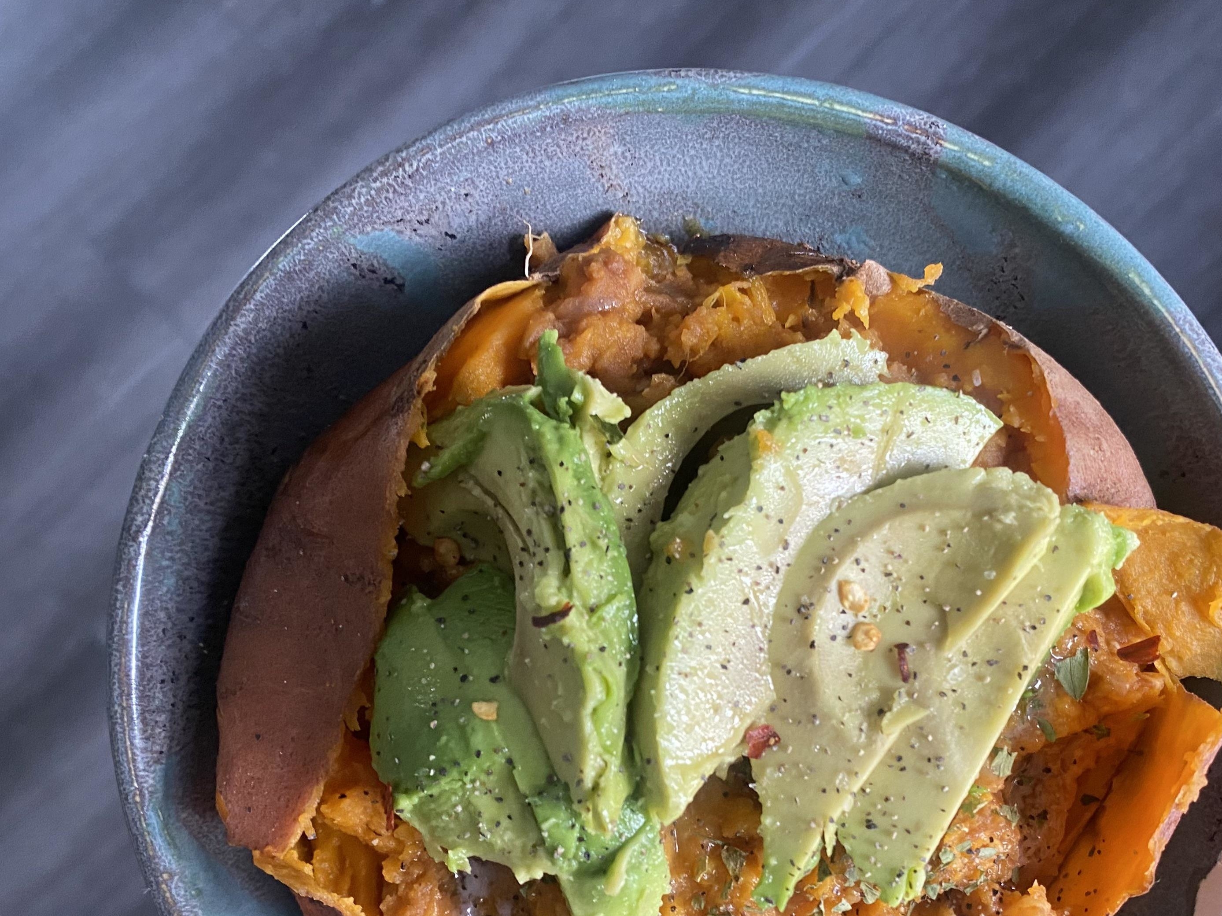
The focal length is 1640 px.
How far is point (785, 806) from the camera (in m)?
0.220
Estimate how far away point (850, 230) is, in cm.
28.9
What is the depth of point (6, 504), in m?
0.325
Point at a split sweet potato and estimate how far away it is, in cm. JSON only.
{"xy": [639, 361], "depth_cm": 24.5}
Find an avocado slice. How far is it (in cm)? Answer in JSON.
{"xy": [550, 579], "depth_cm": 20.9}
